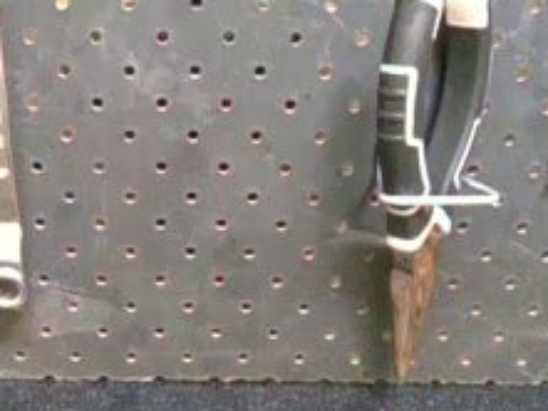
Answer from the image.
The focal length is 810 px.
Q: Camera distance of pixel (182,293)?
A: approximately 358 mm
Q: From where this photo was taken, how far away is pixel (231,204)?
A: approximately 347 mm
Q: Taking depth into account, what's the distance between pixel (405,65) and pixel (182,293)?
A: approximately 134 mm
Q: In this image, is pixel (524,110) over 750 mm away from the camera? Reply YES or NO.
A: NO
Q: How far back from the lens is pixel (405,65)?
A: approximately 307 mm
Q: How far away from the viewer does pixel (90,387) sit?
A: approximately 363 mm
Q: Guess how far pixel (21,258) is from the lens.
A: approximately 341 mm
